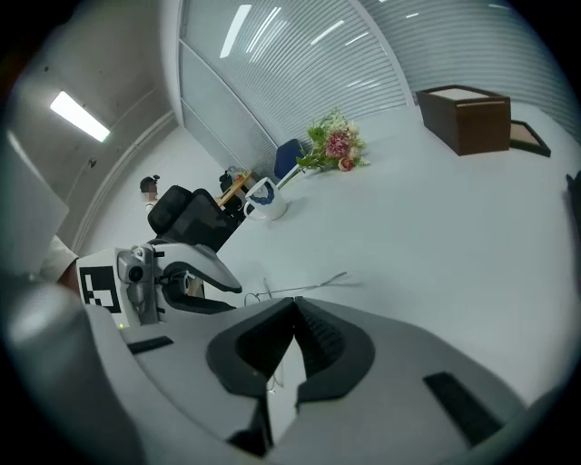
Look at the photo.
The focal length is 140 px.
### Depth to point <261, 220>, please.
41.4cm

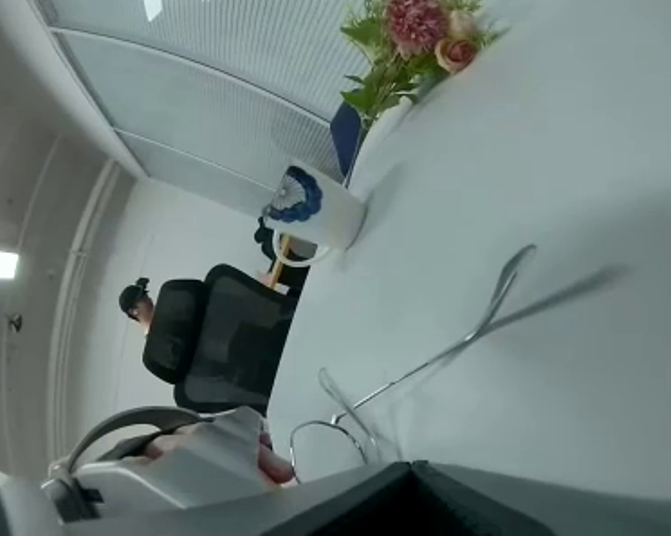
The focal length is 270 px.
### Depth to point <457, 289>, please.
11.8cm

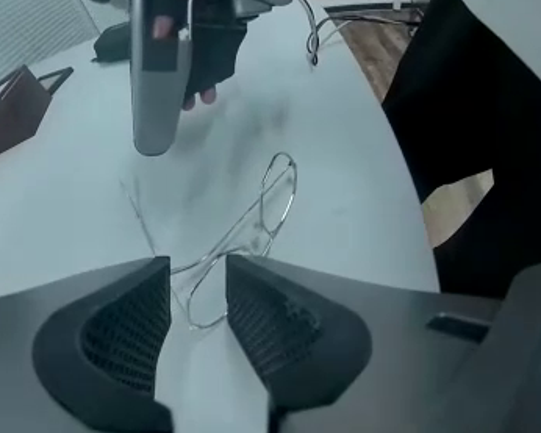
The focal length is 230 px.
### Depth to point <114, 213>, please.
19.0cm

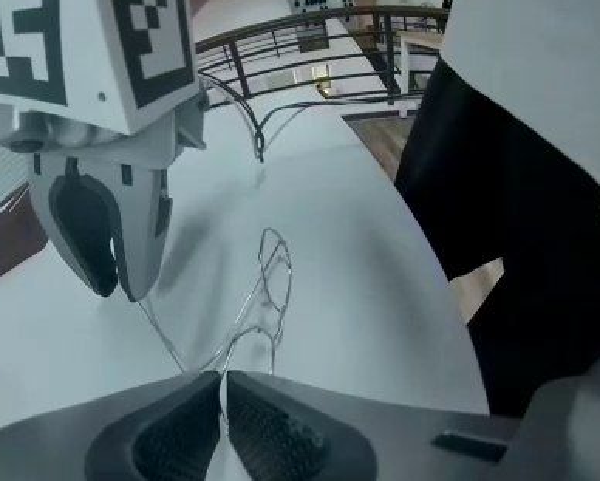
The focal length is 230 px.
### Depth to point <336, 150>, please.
30.1cm

